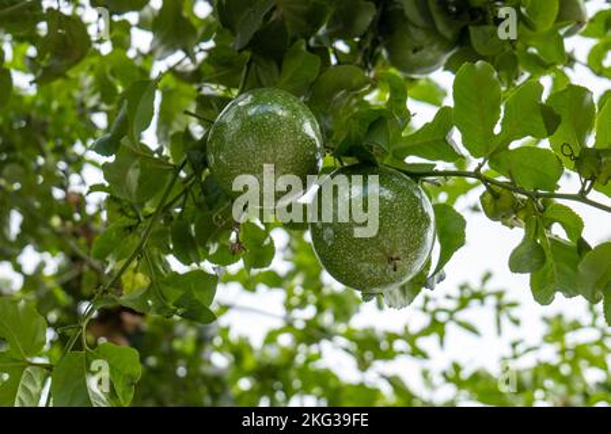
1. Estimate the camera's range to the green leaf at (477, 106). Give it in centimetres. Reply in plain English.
It's about 68.8 centimeters away.
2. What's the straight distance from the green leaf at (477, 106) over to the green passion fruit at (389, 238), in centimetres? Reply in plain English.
It comes to 8.6 centimeters.
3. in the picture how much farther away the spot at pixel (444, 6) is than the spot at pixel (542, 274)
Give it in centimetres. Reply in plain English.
Close to 12.7 centimeters.
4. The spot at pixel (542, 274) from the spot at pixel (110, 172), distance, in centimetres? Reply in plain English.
That's roughly 25.7 centimeters.
